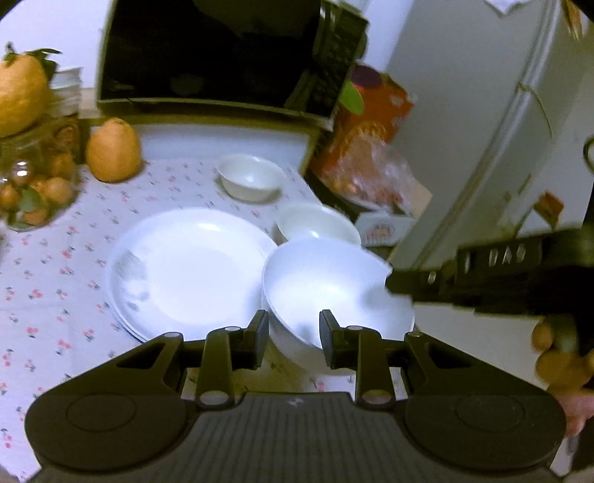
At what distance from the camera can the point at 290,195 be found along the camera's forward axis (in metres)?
0.479

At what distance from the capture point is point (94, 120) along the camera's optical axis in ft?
1.124

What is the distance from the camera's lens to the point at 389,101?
640 millimetres

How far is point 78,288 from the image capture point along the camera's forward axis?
0.716ft

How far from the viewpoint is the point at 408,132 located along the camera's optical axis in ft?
2.479

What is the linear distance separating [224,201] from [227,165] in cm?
7.2

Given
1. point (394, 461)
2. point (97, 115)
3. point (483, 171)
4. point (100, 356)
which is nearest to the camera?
point (394, 461)

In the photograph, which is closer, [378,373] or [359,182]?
[378,373]

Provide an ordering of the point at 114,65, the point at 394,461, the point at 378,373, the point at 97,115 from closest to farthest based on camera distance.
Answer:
the point at 394,461, the point at 378,373, the point at 114,65, the point at 97,115

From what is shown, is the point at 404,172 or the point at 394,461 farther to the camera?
the point at 404,172

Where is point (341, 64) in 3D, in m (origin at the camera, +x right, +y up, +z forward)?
(0.089, 0.357, 0.431)

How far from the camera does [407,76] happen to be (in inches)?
27.68

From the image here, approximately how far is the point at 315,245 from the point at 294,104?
0.360m

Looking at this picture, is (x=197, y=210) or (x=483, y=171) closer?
(x=197, y=210)

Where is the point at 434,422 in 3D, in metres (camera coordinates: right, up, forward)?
(0.031, -0.037, 0.047)

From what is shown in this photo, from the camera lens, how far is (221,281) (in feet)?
0.893

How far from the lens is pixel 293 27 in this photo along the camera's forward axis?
33.6 cm

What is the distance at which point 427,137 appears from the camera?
711 mm

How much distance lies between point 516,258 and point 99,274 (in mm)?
343

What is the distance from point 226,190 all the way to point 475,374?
0.405 m

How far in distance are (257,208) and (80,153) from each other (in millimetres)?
343

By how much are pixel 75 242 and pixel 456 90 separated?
921 mm

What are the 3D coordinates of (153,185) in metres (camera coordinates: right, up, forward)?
(-0.218, 0.105, 0.382)
